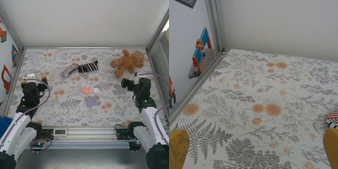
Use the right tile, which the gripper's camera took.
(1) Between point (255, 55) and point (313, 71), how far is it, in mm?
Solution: 227mm.
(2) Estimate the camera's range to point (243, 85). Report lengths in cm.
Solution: 43.0cm.
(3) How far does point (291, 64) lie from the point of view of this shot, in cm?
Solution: 51.2cm.
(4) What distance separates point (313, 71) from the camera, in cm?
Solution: 47.7cm.
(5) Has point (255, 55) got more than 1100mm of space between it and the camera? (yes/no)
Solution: No.
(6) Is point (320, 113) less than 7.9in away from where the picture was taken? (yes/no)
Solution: No.
